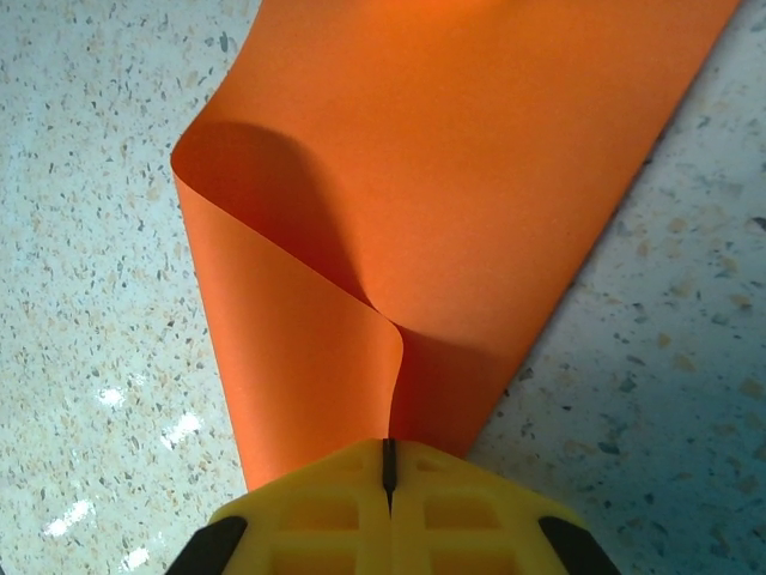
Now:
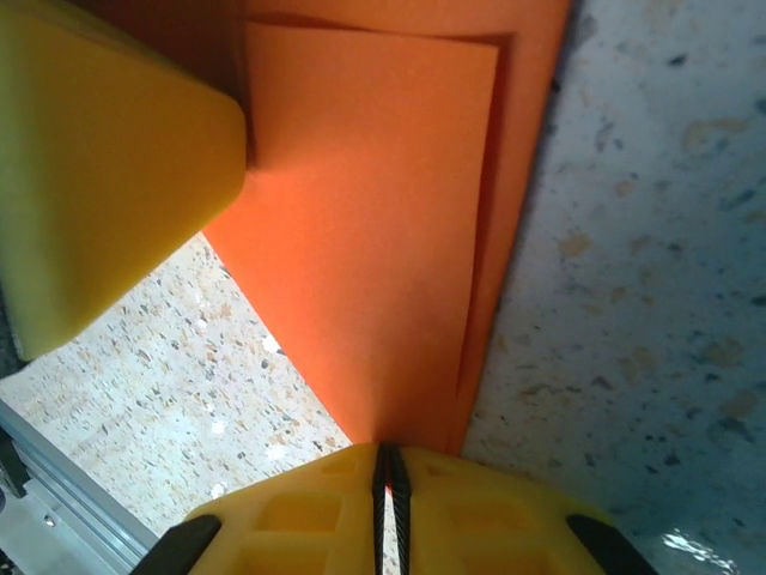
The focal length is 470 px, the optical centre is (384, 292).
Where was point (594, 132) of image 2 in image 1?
[521, 424]
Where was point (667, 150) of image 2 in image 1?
[556, 449]
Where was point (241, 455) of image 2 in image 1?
hidden
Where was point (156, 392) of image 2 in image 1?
[128, 476]
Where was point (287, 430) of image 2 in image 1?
hidden
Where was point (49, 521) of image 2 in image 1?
out of view
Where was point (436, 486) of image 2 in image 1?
on the gripper
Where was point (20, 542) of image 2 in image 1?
out of view
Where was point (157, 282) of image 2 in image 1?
[184, 392]
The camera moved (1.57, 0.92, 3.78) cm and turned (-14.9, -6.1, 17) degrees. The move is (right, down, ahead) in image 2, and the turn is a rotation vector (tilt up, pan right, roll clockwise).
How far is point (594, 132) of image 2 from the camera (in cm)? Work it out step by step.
Match in image 1: (521, 424)
Lens distortion: small
Corrected for the turn = (521, 424) rotated by (14.9, 6.1, -17) degrees = (588, 249)
Parallax in y = 249 - 132 = 117 px
Pixels from centre = 249 - 292 = -43 px
Depth = (focal length × move down - pixels from centre × move ahead) / parallax = (470 × 0.92 - (-43) × 3.78) / 117 = (432.4 - (-162.54)) / 117 = 594.94 / 117 = 5.1 cm
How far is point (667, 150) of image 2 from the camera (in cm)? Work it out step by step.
Match in image 1: (556, 449)
Lens distortion: small
Corrected for the turn = (556, 449) rotated by (14.9, 6.1, -17) degrees = (629, 263)
Parallax in y = 263 - 150 = 113 px
Pixels from centre = 263 - 292 = -29 px
Depth = (focal length × move down - pixels from centre × move ahead) / parallax = (470 × 0.92 - (-29) × 3.78) / 113 = (432.4 - (-109.62)) / 113 = 542.02 / 113 = 4.8 cm
